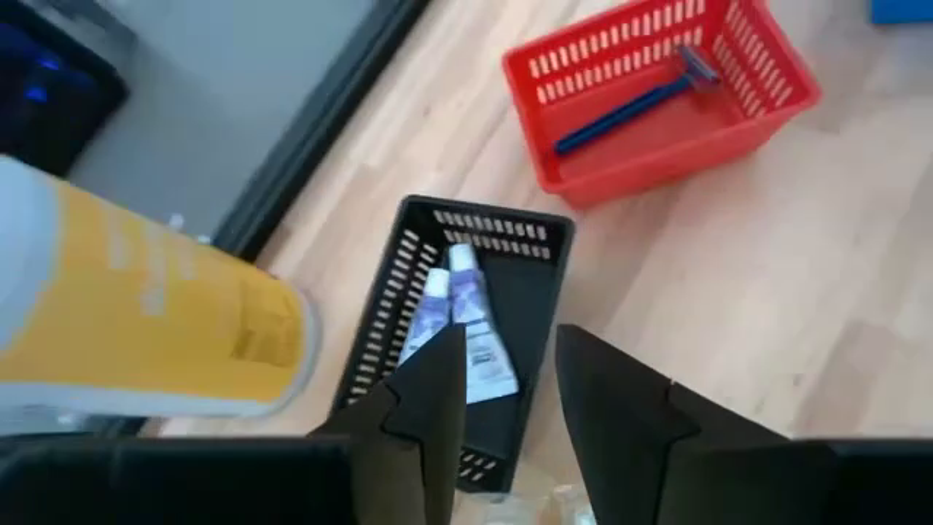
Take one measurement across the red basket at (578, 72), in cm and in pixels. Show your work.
Actual span ≈ 15.2 cm
Edge pixels: (524, 138), (787, 41)
Span in pixels = √((787 − 524)² + (138 − 41)²) = 280 px
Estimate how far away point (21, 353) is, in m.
0.18
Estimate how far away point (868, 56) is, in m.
0.30
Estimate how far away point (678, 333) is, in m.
0.28
